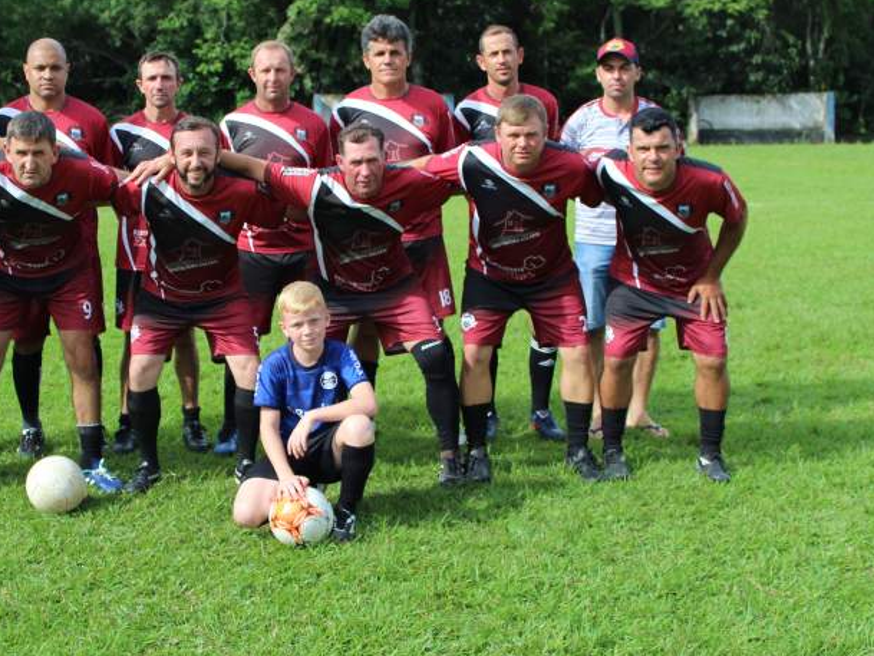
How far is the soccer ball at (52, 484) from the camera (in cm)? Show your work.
Endpoints: (24, 484), (87, 484)
True span ≈ 27.4 cm
Span in pixels = 87 − 24 = 63 px
Focal length ≈ 1110 px
Distance from the camera = focal length × true span / span in pixels = 1110 × 27.4 / 63 = 482.8 cm
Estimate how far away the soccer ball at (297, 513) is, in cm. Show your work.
Endpoints: (268, 516), (334, 516)
True span ≈ 26.5 cm
Span in pixels = 334 − 268 = 66 px
Distance from the camera = focal length × true span / span in pixels = 1110 × 26.5 / 66 = 445.7 cm
